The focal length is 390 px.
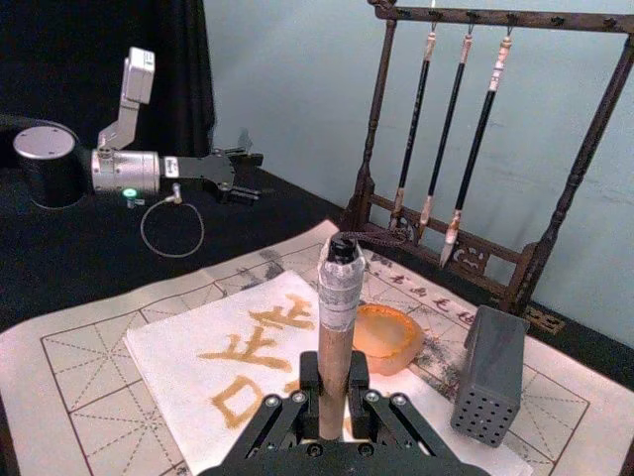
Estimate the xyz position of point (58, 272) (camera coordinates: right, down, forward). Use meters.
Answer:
(-0.344, 0.045, 0.521)

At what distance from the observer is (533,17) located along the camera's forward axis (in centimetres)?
36.4

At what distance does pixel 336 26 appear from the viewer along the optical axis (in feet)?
2.271

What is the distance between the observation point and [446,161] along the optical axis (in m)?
0.605

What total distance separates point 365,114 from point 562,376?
49.8 cm

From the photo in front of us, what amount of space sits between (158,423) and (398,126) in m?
0.545

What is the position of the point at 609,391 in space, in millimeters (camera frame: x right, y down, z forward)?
(311, 161, 407)

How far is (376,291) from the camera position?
54.0 centimetres

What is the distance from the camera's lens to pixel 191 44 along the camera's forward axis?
0.980 metres

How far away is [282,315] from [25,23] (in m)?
0.852

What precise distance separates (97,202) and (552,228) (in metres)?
0.738

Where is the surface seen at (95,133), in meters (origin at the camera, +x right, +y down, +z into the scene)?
(-0.548, -0.263, 0.968)

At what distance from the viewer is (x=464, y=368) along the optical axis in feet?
1.284

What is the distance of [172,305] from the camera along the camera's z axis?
1.567 ft

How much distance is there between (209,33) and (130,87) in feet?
2.316

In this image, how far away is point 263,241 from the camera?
642 millimetres

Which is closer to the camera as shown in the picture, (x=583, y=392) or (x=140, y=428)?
(x=140, y=428)

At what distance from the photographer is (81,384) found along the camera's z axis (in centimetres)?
36.5

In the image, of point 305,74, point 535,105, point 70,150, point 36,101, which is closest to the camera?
point 70,150

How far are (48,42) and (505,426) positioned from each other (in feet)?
3.527

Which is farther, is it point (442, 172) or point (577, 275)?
point (442, 172)

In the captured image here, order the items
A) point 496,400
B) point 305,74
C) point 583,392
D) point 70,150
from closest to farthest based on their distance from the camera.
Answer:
point 496,400
point 583,392
point 70,150
point 305,74

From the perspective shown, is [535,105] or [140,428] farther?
[535,105]
